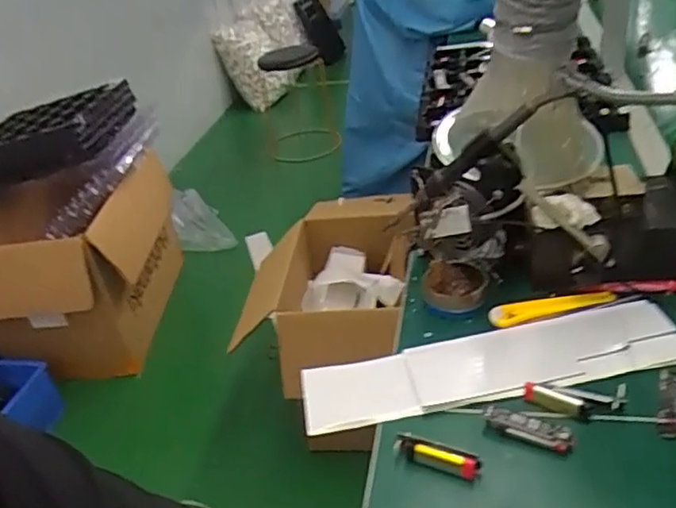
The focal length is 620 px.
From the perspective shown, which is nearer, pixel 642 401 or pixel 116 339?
pixel 642 401

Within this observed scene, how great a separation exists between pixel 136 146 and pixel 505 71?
1553mm

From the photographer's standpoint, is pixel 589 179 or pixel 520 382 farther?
pixel 589 179

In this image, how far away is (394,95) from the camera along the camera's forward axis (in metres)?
1.78

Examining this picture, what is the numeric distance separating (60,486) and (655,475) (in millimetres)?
418

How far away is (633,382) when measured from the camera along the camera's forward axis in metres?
0.53

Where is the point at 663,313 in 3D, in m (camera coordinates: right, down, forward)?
(0.313, 0.058, 0.597)

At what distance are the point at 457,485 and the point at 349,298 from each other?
3.326ft

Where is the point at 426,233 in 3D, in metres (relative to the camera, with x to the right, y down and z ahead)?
(0.088, -0.020, 0.615)

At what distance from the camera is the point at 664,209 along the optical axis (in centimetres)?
62.1

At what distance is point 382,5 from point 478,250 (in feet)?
5.24

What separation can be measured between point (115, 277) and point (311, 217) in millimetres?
579

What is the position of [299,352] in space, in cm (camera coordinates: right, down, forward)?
(-8.2, 20.8, 131.9)

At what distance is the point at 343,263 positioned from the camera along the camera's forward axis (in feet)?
5.25

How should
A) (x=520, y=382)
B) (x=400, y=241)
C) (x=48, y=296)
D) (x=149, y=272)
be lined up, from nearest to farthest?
1. (x=520, y=382)
2. (x=400, y=241)
3. (x=48, y=296)
4. (x=149, y=272)

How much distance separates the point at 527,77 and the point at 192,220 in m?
2.31

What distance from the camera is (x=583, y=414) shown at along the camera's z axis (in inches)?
19.97

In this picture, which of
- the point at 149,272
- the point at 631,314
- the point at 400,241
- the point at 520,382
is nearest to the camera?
the point at 520,382

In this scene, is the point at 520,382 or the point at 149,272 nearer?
the point at 520,382

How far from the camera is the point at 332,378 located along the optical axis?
592mm

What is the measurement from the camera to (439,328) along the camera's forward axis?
2.088 ft

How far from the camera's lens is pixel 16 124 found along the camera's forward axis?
75.85 inches

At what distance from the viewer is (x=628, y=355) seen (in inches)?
22.07
